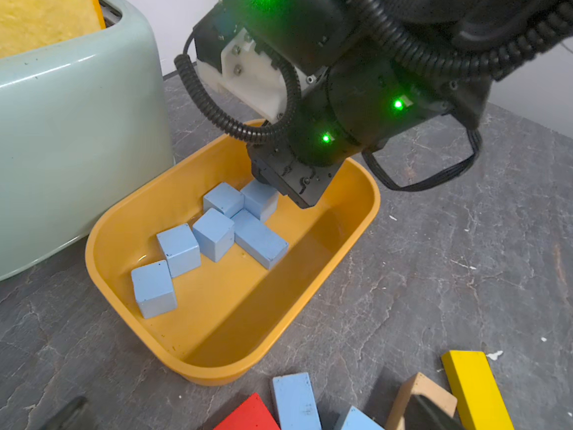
The TCP must translate sideways to align with the yellow tray at pixel [239, 303], by 0.8 centimetres to the left.
The TCP must translate sideways to align with the blue cube at pixel [153, 289], by 7.6 centimetres to the left.
Along the tool axis, the yellow tray at pixel [239, 303] sits beyond the tool tip by 16.9 centimetres.
The camera depth at the blue cube at pixel [153, 289] is 26.7 centimetres.
